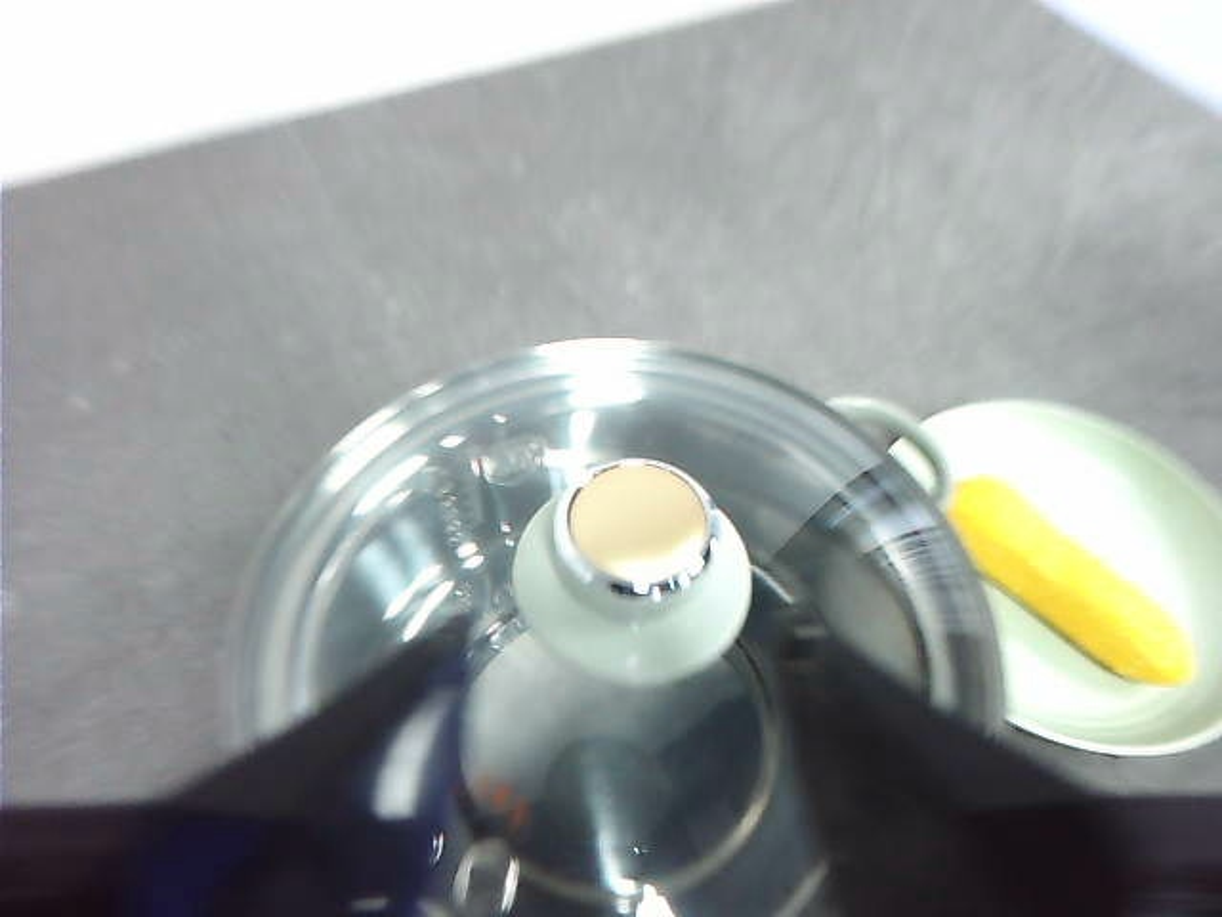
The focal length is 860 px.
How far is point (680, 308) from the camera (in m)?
0.57
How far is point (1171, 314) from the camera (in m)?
0.59
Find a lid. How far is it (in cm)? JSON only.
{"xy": [384, 535], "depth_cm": 32.3}
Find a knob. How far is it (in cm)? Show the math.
Location: (638, 564)
Opposite edges: (562, 495), (707, 664)
Span in pixels = √((707 − 562)² + (664 − 495)²) = 223 px
Actual span ≈ 6.4 cm
Distance from the camera = focal length × actual span / span in pixels = 860 × 6.4 / 223 = 24.7 cm
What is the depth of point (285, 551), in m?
0.29
